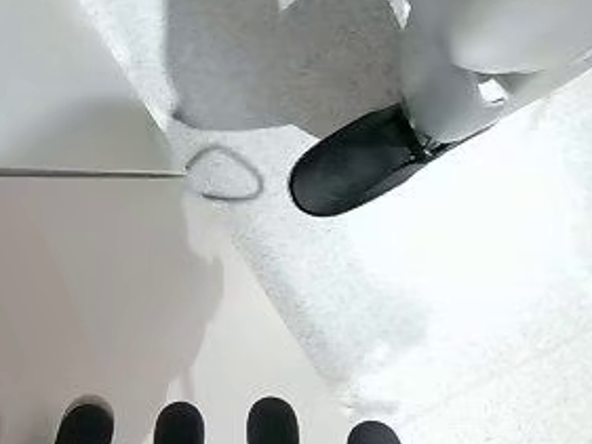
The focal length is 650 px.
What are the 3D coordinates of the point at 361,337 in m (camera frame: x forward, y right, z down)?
(0.650, 0.062, 0.114)

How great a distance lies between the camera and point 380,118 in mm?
583

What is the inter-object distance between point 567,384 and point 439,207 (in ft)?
0.674

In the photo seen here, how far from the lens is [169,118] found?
0.604 meters

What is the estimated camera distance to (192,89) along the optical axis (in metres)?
0.595

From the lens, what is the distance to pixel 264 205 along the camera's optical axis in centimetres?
63.5

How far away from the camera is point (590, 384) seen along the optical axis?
65.8 cm

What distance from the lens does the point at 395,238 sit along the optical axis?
0.644 m

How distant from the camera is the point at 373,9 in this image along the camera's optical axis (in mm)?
586

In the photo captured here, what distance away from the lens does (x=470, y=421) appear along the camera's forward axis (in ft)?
2.155

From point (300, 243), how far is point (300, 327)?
84 millimetres

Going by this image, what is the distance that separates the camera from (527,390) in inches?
25.84

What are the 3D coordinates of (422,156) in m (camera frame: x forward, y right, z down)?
(0.584, 0.102, -0.052)

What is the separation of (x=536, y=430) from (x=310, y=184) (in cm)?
32.1

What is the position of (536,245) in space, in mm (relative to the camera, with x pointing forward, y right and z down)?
(648, 214, 25)
